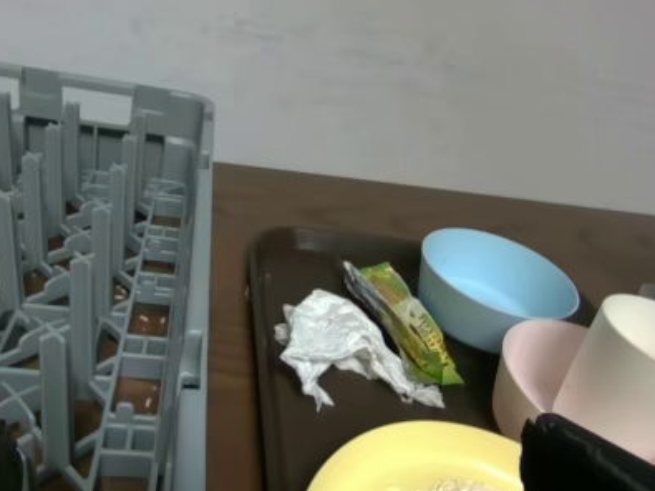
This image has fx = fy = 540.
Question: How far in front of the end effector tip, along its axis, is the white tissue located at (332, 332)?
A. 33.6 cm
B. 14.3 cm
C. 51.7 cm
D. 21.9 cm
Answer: D. 21.9 cm

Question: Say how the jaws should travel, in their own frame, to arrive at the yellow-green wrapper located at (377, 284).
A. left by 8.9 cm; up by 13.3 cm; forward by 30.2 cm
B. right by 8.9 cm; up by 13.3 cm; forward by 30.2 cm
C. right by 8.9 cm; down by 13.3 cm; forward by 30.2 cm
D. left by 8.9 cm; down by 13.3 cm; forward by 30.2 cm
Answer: C. right by 8.9 cm; down by 13.3 cm; forward by 30.2 cm

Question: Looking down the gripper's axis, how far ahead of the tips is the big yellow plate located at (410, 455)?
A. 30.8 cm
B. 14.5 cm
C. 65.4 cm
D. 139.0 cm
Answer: B. 14.5 cm

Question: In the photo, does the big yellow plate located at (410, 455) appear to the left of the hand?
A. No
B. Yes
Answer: A. No

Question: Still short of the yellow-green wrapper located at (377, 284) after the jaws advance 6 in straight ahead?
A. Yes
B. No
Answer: A. Yes

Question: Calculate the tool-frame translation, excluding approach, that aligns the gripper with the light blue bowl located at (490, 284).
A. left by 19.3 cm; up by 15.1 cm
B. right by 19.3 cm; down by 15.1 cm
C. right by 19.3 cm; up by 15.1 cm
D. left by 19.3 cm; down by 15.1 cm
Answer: B. right by 19.3 cm; down by 15.1 cm

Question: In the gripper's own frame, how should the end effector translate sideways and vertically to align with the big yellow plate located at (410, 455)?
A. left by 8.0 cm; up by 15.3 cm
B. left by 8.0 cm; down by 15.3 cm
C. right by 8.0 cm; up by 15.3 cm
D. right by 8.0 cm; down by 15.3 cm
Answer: D. right by 8.0 cm; down by 15.3 cm

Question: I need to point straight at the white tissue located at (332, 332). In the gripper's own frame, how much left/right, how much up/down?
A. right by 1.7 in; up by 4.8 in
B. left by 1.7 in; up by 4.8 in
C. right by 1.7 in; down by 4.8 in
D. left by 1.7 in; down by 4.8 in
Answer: C. right by 1.7 in; down by 4.8 in

